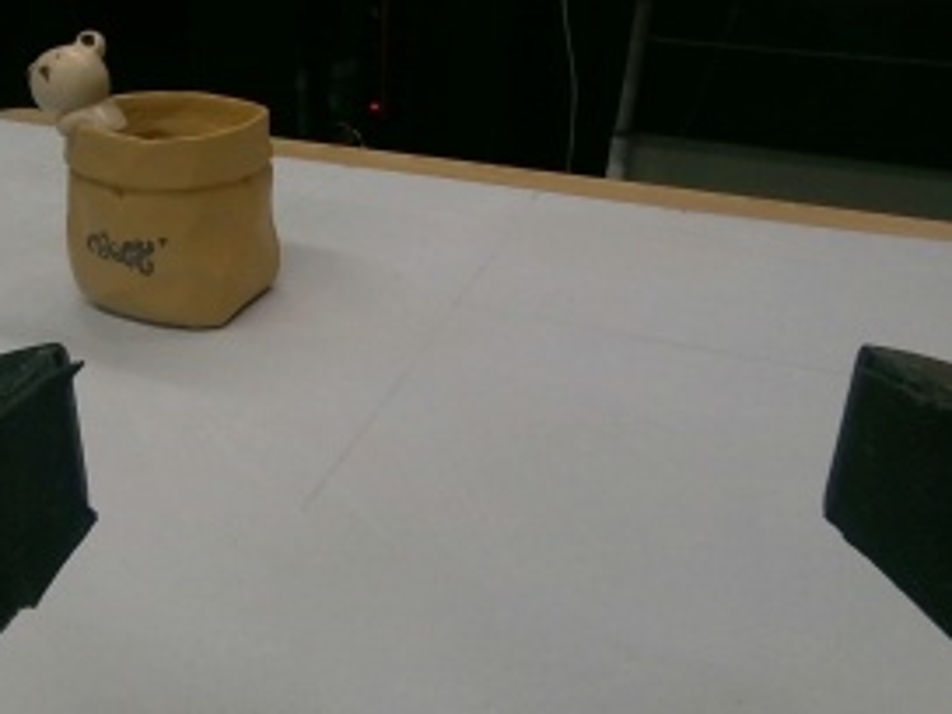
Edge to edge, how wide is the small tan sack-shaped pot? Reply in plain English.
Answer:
About 7.6 cm across.
